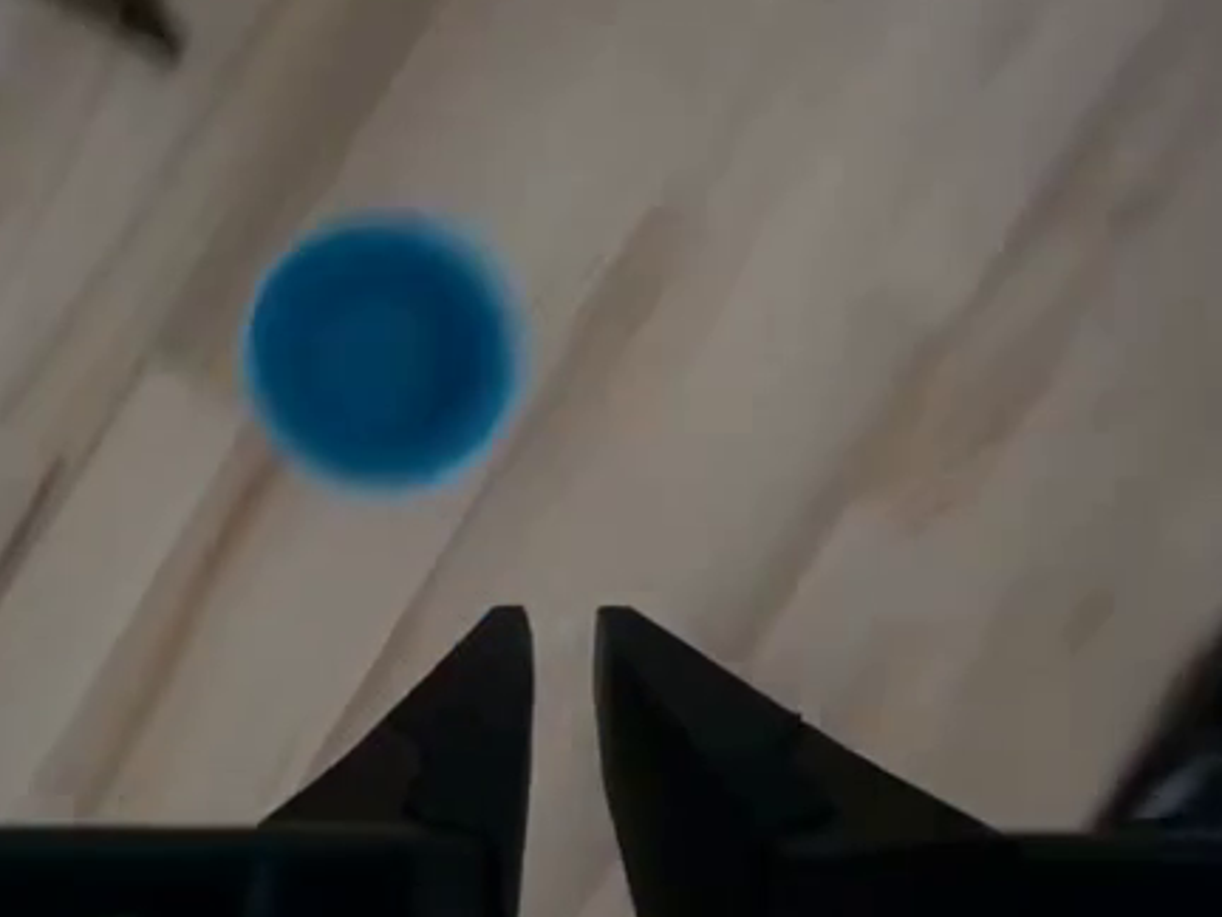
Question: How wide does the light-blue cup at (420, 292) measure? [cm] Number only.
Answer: 8.0

